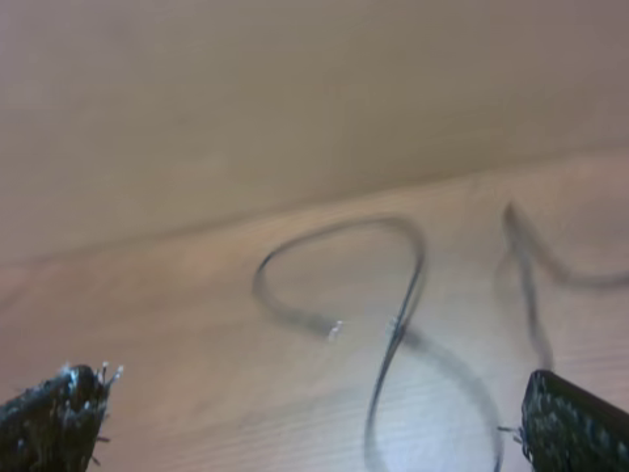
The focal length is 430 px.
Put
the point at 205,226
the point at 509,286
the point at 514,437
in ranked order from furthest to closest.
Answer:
the point at 205,226 → the point at 509,286 → the point at 514,437

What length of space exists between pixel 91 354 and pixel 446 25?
0.577 meters

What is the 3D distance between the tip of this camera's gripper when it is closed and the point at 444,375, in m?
0.384

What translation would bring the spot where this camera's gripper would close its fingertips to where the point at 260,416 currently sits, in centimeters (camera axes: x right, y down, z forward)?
(-6.0, 16.2, 36.9)

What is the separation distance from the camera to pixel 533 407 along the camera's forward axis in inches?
3.52

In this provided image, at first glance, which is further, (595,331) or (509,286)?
(509,286)

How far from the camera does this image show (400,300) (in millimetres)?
493

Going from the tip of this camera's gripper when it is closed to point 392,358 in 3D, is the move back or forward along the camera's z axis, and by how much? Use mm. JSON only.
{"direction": "forward", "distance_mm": 365}

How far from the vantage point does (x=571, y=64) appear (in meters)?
0.434

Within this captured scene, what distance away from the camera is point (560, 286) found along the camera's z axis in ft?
1.491

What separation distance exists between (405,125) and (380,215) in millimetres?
125

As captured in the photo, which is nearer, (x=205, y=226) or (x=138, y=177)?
(x=138, y=177)

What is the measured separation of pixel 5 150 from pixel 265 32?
34.6 cm

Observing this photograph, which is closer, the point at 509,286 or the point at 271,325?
the point at 509,286

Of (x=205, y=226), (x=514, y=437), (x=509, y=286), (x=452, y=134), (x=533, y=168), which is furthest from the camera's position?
(x=205, y=226)

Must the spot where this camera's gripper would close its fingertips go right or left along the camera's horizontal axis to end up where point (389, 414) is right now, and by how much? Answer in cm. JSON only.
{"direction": "right", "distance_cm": 7.6}

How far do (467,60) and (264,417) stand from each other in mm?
431

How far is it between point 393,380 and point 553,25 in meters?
0.385

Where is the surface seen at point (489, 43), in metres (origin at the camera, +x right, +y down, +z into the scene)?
(0.172, -0.189, 0.412)

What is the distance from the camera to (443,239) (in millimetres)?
521

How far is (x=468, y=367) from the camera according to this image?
0.435 metres

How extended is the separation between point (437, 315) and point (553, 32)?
30.9 centimetres

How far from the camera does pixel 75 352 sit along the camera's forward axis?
57.4 centimetres

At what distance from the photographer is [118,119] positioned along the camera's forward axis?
0.471 m

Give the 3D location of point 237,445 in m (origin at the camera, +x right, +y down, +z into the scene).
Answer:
(-0.082, 0.223, 0.454)

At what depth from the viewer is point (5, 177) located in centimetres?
53.5

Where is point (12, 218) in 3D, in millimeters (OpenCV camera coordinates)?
(-426, -25, 600)
